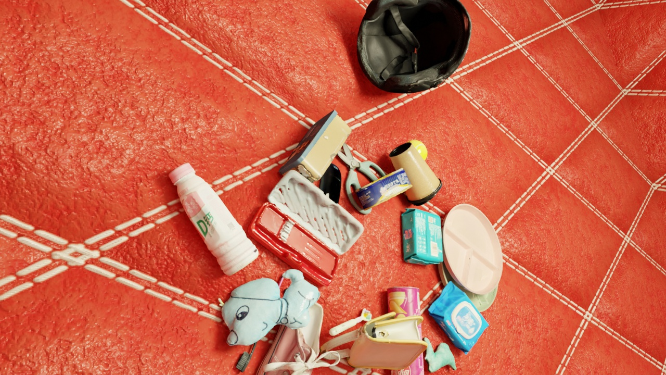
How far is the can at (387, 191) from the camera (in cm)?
104.8
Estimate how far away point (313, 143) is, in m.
0.945
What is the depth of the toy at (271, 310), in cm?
80.4
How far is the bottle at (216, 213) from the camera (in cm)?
80.1
